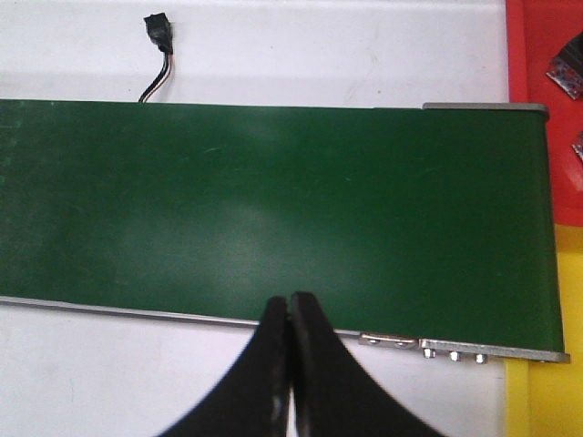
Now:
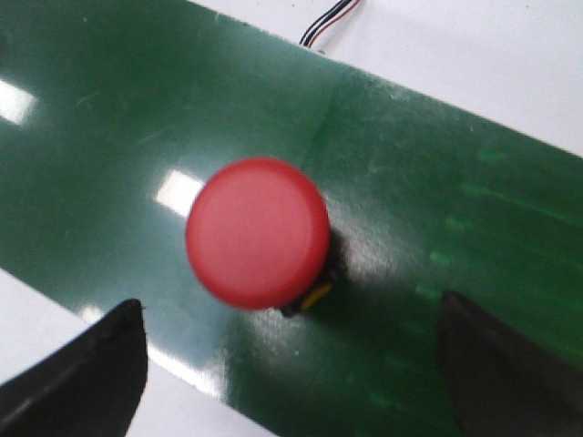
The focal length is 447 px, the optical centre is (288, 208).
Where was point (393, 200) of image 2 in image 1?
[200, 163]
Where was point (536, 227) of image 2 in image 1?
[277, 149]
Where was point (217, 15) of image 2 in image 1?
[69, 100]
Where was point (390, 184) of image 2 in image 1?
[196, 156]
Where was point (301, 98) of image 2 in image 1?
[132, 128]
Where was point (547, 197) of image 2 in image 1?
[279, 132]
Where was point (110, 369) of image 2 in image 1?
on the gripper
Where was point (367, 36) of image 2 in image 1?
[182, 91]
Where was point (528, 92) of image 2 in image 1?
[288, 92]
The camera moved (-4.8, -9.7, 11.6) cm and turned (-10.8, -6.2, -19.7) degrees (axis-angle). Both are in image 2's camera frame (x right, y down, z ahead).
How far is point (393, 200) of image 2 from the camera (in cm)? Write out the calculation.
Same point in image 1: (200, 163)
Lens distortion: small
Without the rotation = (200, 163) rotated by (10.8, 6.2, 19.7) degrees = (281, 58)
Parallax in y = 58 - 200 = -142 px
Pixels from centre = 58 - 208 = -150 px
Depth = (focal length * move down - pixels from centre * move ahead) / parallax = (447 * (-9.7) - (-150) * 11.6) / (-142) = (-4335.9 - (-1740)) / (-142) = -2595.9 / (-142) = 18.3 cm
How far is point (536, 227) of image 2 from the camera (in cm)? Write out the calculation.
Same point in image 1: (277, 149)
Lens distortion: small
Without the rotation = (277, 149) rotated by (10.8, 6.2, 19.7) degrees = (362, 69)
Parallax in x = 362 - 536 = -174 px
Pixels from centre = 362 - 288 = 74 px
Depth = (focal length * move right - pixels from centre * move ahead) / parallax = (447 * (-4.8) - 74 * 11.6) / (-174) = (-2145.6 - 858.4) / (-174) = -3004 / (-174) = 17.3 cm
